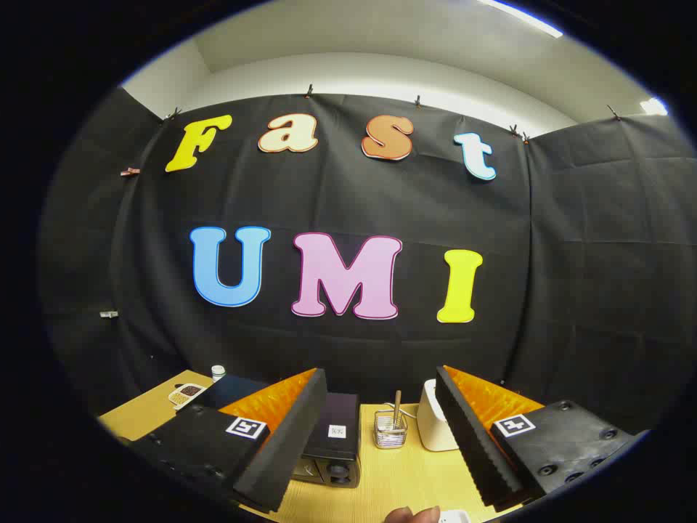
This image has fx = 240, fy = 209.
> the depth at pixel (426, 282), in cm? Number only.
78.3
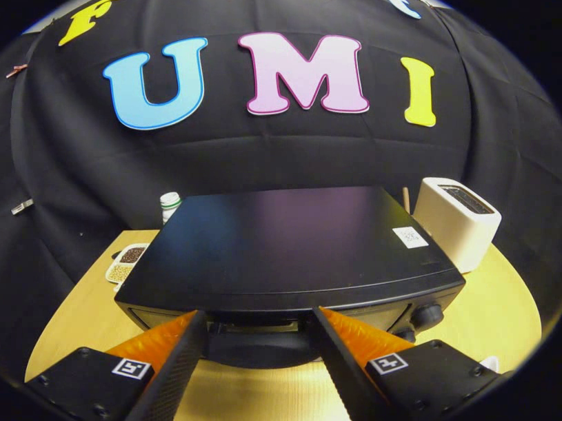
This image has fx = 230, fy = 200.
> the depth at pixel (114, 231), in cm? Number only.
64.5
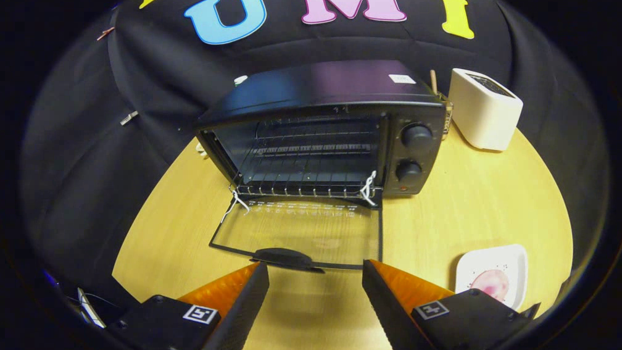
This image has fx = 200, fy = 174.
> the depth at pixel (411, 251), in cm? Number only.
25.7
